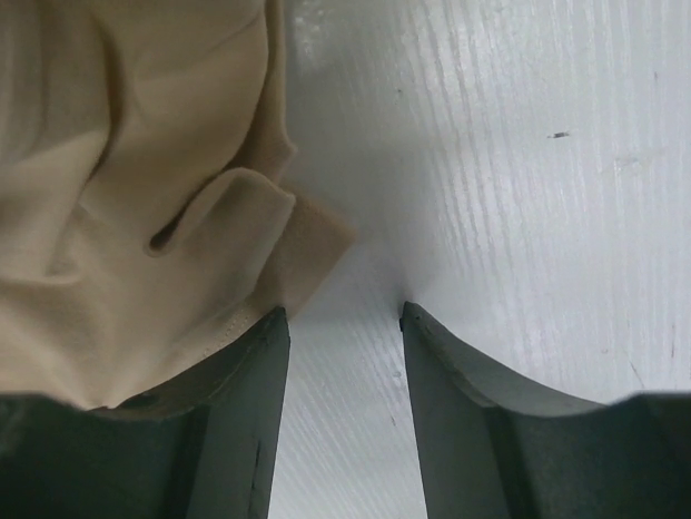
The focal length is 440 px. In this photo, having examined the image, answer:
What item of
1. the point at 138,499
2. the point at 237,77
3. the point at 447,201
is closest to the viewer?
the point at 138,499

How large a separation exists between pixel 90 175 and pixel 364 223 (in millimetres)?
78

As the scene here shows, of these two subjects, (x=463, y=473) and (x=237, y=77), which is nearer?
(x=463, y=473)

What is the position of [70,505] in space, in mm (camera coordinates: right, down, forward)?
(-26, 23, 40)

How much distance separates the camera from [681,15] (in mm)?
109

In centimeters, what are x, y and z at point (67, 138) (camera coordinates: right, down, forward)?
(-6.5, -2.8, 10.1)

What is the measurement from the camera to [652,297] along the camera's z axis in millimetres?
145

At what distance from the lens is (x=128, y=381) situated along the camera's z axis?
0.155 metres

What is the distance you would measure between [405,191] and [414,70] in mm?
33

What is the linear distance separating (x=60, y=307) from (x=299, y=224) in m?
0.083

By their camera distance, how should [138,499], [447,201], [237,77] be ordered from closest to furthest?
[138,499]
[237,77]
[447,201]

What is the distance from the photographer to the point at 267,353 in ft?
0.368

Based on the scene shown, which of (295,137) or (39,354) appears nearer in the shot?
(295,137)

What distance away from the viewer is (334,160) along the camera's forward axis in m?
0.127

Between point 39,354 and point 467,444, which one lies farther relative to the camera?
point 39,354

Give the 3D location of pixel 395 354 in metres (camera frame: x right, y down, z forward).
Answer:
(0.018, 0.035, 0.158)

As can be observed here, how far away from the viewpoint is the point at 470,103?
0.391 feet

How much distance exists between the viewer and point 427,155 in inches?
4.95

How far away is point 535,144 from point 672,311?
3.20 inches

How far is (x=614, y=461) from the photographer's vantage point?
36 millimetres

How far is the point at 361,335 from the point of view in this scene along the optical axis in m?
0.154

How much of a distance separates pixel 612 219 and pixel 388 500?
15.1 cm
